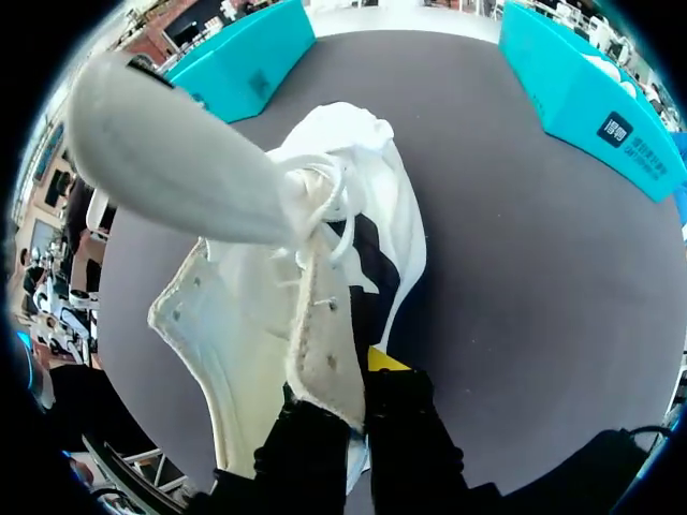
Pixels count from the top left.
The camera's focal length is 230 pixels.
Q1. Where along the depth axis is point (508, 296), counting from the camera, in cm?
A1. 16.1 cm from the camera.

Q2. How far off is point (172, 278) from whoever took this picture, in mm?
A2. Around 235 mm.

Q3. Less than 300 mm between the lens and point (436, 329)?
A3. Yes

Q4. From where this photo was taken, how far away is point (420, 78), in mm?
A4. I'd say 232 mm.

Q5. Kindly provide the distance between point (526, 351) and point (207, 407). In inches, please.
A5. Close to 13.7 in.

